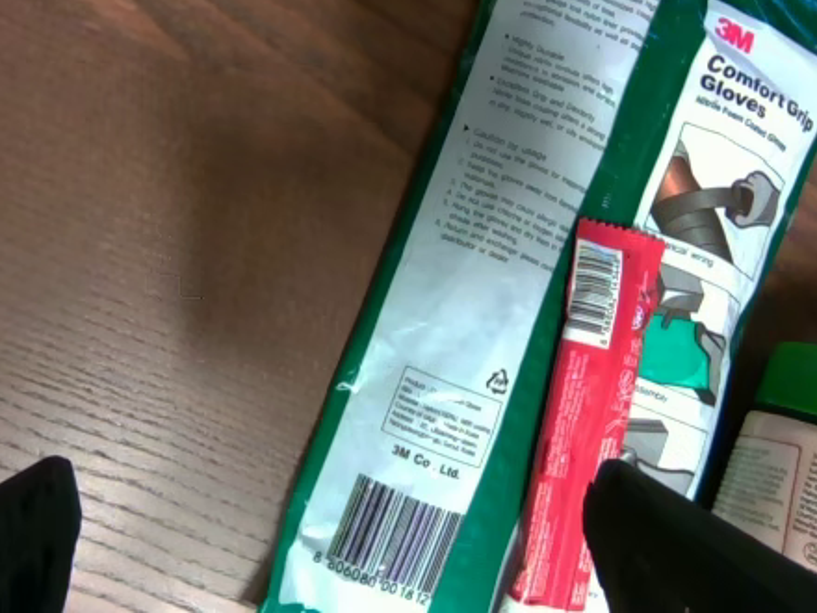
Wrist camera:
If the end effector should aim straight at the black printed barcode at pixel (394,535), what in-plane move is needed? I need it in millimeters.
Answer:
Right by 22mm, down by 85mm
How far do I need to slide sideways to line up with the red snack bag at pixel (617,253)? I need it in millimeters.
Answer:
Right by 95mm
Find the distance between the red snack bag and the camera. I need it in millimeters.
Answer:
Approximately 196mm
Find the distance between the black printed barcode at pixel (394,535) and the camera. I need it in millimeters.
Answer:
Approximately 191mm
